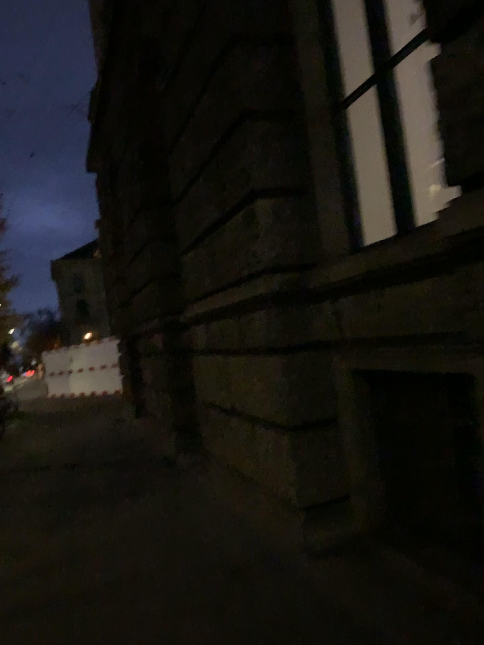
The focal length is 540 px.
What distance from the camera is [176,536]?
162 inches

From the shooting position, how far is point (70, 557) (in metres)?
3.95

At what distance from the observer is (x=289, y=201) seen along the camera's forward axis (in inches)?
139

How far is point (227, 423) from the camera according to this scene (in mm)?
4578

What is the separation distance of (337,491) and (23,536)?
2.73 m

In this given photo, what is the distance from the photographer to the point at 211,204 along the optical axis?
169 inches

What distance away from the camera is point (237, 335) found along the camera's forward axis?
4.02 metres

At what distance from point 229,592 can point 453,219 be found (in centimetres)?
237

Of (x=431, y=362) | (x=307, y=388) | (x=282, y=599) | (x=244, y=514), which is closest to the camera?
(x=431, y=362)

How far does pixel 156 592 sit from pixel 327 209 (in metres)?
2.60

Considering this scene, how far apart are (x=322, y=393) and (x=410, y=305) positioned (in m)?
1.08

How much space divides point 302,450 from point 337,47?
9.03 ft

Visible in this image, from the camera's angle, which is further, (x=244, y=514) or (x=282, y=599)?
(x=244, y=514)

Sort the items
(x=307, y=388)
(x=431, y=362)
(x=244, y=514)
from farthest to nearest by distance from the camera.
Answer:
(x=244, y=514) → (x=307, y=388) → (x=431, y=362)

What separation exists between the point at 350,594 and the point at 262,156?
8.49 ft

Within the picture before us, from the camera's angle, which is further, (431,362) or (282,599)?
(282,599)

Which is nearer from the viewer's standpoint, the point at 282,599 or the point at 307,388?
the point at 282,599

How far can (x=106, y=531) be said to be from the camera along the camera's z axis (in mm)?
4402

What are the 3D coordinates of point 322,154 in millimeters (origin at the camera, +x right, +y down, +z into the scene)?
(542, -1073, 3574)

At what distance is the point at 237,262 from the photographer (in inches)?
156

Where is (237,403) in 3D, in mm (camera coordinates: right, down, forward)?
(-31, 691, 4250)

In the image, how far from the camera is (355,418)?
340cm

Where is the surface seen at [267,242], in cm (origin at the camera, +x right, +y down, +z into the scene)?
(17, -48, 354)
